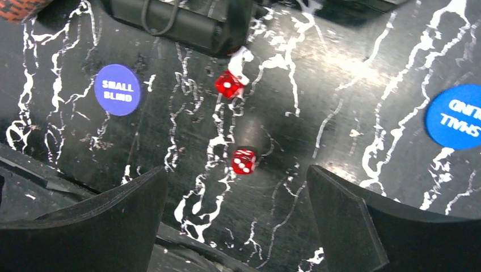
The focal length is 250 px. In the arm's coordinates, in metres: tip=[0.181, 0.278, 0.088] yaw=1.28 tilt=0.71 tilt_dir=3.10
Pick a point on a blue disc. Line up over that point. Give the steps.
Blue disc: pixel (453, 113)
Spot straight below the gripper: (248, 143)
Offset right in the image: about 0.156 m
Offset up in the image: about 0.030 m
Image right, in the arm's axes = (cos(yaw), sin(yaw)) = (cos(1.28), sin(1.28)) = (0.287, 0.958)
Image up, in the arm's axes = (-sin(yaw), cos(yaw)) = (-0.958, 0.287)
Move = offset right * image right + offset up * image up = 0.156 * (0.287, 0.958) + 0.030 * (-0.958, 0.287) = (0.016, 0.158) m
Goal = tip + move = (0.181, 0.278) + (0.016, 0.158) = (0.197, 0.436) m
Distance to move = sqrt(0.016^2 + 0.158^2) = 0.159 m
Lined up already (within 0.02 m)? 0.159 >= 0.02, so no
